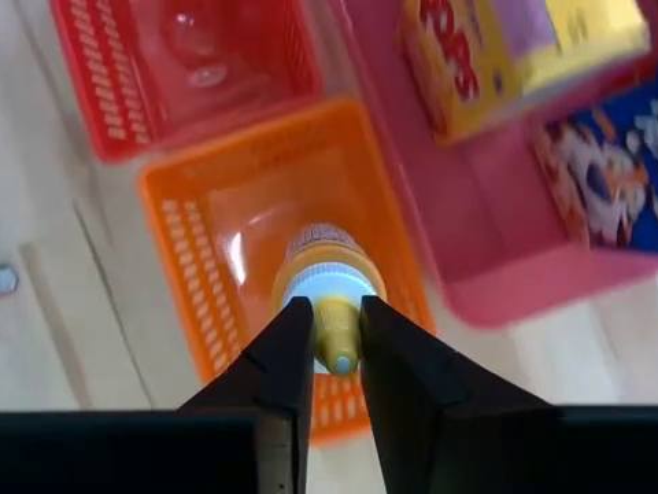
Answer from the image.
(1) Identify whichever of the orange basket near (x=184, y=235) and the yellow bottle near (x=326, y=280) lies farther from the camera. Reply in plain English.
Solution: Of the orange basket near (x=184, y=235) and the yellow bottle near (x=326, y=280), the one farther from the camera is the orange basket.
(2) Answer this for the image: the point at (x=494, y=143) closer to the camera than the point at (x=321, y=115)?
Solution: No.
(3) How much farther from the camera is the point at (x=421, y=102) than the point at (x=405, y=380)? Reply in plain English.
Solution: The point at (x=421, y=102) sits deeper in the scene than the point at (x=405, y=380), by 183 mm.
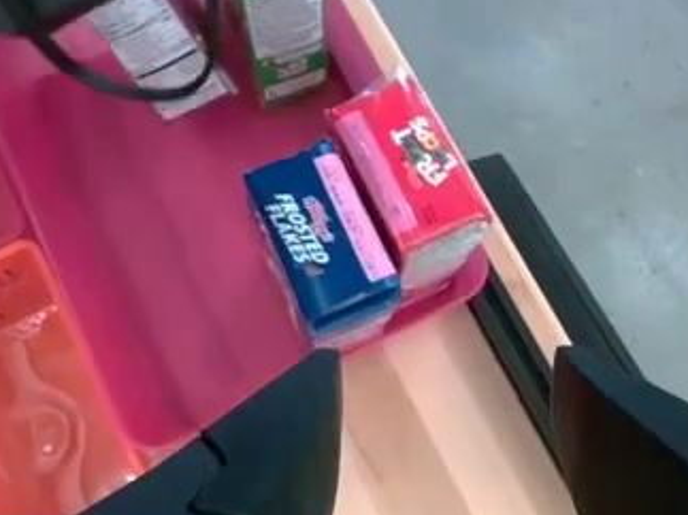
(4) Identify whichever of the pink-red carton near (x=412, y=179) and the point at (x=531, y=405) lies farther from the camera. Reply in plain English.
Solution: Of the pink-red carton near (x=412, y=179) and the point at (x=531, y=405), the one farther from the camera is the point at (x=531, y=405).
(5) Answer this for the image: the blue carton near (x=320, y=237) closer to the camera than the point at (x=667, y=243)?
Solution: Yes.
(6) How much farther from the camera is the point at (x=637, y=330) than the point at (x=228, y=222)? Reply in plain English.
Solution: The point at (x=637, y=330) sits deeper in the scene than the point at (x=228, y=222), by 777 mm.
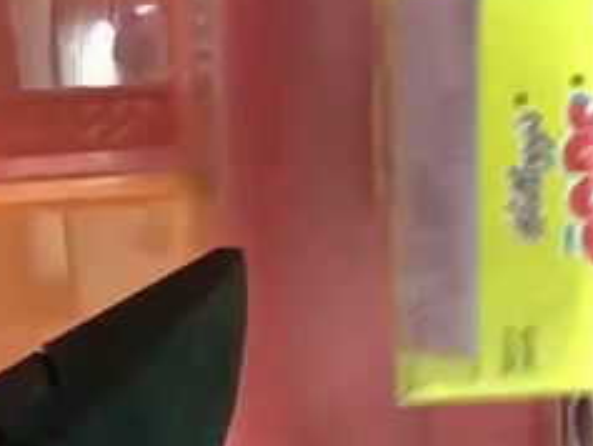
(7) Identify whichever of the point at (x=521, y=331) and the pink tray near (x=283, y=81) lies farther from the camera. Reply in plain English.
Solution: Of the point at (x=521, y=331) and the pink tray near (x=283, y=81), the one farther from the camera is the pink tray near (x=283, y=81).
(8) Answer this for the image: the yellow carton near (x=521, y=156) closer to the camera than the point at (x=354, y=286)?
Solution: Yes.
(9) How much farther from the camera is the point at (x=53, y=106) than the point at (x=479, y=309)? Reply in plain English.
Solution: The point at (x=53, y=106) sits deeper in the scene than the point at (x=479, y=309), by 118 mm.
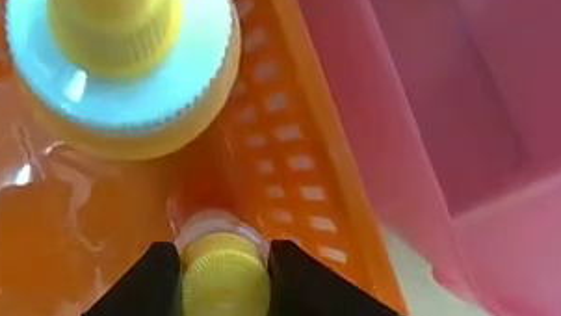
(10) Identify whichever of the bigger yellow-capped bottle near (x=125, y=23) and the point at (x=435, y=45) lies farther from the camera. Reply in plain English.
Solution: Of the bigger yellow-capped bottle near (x=125, y=23) and the point at (x=435, y=45), the one farther from the camera is the point at (x=435, y=45).
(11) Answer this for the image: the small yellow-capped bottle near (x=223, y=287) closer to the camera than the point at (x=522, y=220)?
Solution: Yes.
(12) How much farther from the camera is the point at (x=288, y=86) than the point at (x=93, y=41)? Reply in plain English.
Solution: The point at (x=288, y=86) sits deeper in the scene than the point at (x=93, y=41), by 58 mm.
